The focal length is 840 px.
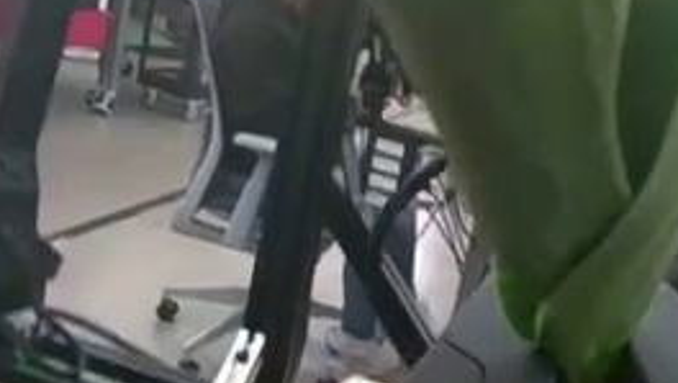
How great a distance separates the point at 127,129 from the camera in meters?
4.62

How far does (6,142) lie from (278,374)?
267mm

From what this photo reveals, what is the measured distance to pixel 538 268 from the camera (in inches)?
3.03

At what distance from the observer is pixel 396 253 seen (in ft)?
1.96

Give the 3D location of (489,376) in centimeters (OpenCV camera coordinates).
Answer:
(1.2, 1.5, 6.7)

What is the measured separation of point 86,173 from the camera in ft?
12.46

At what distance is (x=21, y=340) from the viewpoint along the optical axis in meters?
0.71

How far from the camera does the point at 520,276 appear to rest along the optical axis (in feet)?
0.26

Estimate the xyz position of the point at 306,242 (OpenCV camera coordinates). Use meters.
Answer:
(-0.019, 0.034, 0.589)

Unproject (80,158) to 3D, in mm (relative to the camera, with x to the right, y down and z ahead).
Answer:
(-1131, -160, 3993)

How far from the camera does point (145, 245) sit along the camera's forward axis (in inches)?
124.66

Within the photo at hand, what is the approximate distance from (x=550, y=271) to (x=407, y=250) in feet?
1.75

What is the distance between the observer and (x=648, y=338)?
0.07 metres

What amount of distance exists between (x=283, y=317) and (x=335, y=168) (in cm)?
11.4

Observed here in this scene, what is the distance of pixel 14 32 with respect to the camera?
65.3 cm

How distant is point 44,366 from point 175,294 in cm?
203.4
